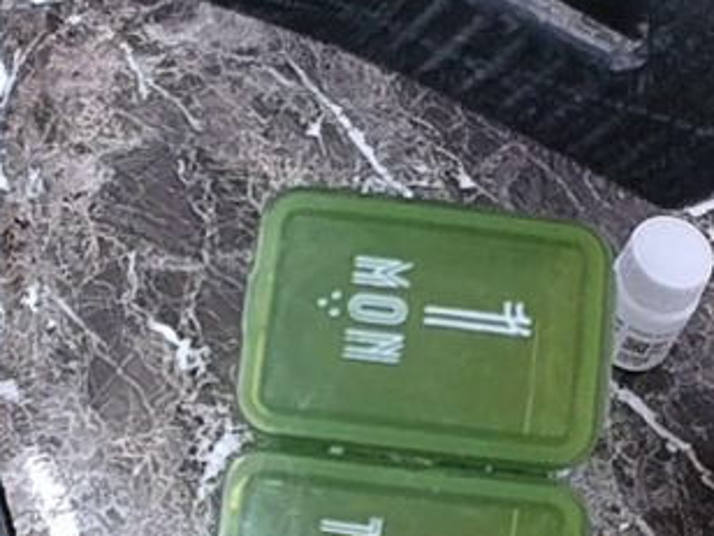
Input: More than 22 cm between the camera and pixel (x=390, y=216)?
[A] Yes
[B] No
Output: B
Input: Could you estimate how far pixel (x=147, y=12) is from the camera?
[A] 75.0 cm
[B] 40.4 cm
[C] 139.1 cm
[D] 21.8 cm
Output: B
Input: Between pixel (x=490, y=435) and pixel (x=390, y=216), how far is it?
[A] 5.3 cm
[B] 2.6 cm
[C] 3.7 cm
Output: B
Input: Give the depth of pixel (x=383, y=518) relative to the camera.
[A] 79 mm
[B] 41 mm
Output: A
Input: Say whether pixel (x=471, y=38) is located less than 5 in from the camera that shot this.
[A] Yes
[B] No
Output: A
